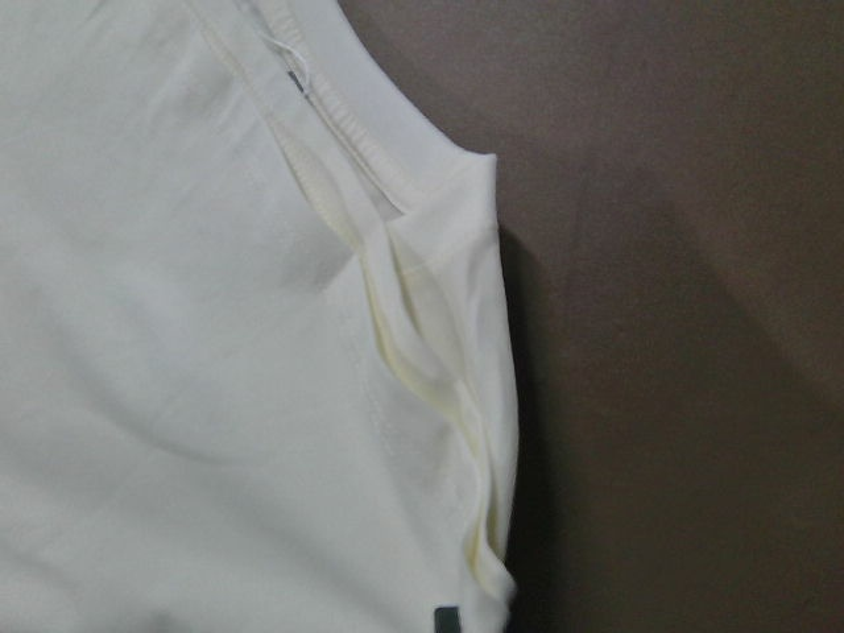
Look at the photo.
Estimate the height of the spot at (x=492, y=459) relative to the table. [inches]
1.1 inches
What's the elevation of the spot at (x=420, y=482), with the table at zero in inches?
0.6 inches
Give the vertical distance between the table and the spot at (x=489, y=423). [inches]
0.9 inches
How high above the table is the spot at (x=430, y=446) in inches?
0.7 inches
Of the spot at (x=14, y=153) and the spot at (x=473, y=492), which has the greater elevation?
the spot at (x=473, y=492)
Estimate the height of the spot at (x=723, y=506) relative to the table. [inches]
0.0 inches
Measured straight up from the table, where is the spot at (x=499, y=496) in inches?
1.1 inches
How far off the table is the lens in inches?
8.3 inches
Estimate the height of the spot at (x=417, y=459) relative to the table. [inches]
0.6 inches
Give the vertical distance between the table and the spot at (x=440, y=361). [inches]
0.6 inches
